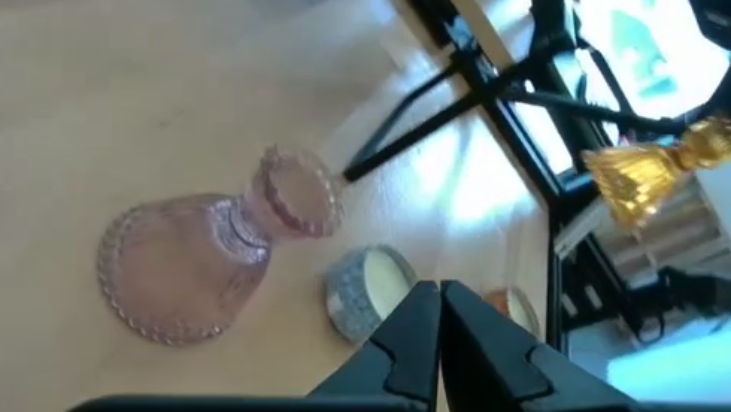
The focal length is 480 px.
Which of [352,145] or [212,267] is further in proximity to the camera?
[352,145]

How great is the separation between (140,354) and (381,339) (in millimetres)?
163

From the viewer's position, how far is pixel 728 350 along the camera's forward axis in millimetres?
2560

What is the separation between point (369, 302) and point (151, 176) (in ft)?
0.427

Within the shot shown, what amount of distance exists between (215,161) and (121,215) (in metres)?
0.067

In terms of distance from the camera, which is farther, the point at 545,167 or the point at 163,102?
the point at 545,167

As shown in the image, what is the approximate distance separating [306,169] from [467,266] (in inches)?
11.83

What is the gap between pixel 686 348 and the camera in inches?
107.48

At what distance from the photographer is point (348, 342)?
0.293 metres

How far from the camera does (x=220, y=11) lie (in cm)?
33.9

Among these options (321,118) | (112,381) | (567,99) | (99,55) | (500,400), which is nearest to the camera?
(500,400)

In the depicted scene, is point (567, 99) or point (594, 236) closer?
point (567, 99)

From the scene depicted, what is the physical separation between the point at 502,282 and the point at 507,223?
0.370 feet

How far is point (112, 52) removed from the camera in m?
0.257

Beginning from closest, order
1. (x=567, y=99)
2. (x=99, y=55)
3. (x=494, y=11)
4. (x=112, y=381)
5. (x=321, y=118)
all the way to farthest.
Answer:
(x=112, y=381), (x=99, y=55), (x=494, y=11), (x=321, y=118), (x=567, y=99)

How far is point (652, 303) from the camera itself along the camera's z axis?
80.1 centimetres

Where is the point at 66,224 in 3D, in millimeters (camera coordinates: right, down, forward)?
(-122, 8, 203)

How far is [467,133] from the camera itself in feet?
2.025

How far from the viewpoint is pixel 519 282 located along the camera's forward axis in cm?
53.6

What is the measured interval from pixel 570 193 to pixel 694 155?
46.4 cm

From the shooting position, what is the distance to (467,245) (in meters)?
0.476

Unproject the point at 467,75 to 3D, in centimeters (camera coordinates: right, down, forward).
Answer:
(14.9, -19.0, 70.0)

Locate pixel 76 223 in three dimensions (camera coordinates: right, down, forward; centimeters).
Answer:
(-12.0, 0.7, 20.6)
